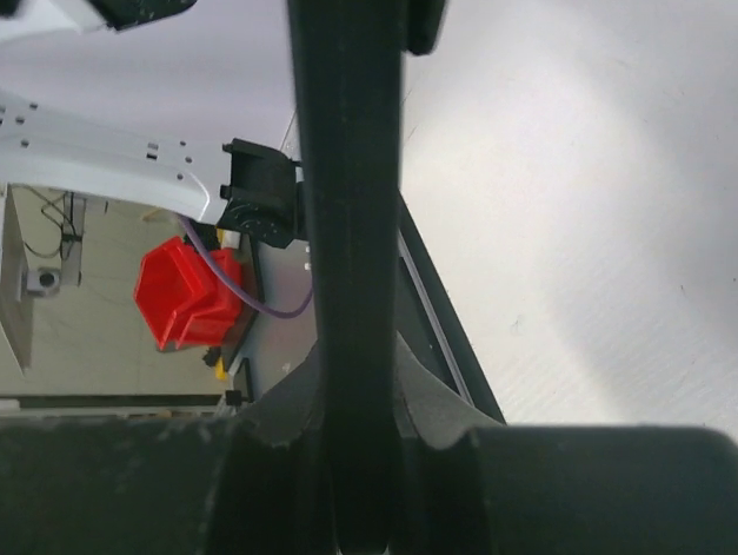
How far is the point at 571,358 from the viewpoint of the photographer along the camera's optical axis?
0.265 m

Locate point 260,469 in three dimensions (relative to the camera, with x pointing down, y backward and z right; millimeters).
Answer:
(18, -43, -10)

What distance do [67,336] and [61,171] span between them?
1.679 metres

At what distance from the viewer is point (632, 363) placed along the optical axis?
0.769ft

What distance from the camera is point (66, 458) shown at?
3.2 cm

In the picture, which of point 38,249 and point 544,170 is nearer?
point 544,170

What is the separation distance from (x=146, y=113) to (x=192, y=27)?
152 mm

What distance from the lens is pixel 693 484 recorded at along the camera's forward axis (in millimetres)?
31

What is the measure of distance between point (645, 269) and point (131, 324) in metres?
1.982

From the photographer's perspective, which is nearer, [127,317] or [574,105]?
[574,105]

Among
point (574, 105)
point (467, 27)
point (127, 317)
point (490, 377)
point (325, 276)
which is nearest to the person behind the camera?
point (325, 276)

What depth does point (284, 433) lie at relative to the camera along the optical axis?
0.225 feet

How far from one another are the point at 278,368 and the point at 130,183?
368 millimetres

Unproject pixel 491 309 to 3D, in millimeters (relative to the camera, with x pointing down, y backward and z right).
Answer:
(22, -324, 86)

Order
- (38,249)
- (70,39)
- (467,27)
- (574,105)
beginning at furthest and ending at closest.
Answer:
1. (38,249)
2. (70,39)
3. (467,27)
4. (574,105)

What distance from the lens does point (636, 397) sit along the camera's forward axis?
0.231 metres

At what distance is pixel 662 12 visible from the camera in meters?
0.242

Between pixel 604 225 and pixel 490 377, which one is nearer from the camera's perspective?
pixel 604 225

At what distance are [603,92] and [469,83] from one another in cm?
13.2

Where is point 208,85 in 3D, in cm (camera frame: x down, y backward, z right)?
(-28.9, -68.9, -24.1)

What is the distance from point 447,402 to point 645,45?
0.847 ft

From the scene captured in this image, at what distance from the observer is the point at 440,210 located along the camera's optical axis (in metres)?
0.389

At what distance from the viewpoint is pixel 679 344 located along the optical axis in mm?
216
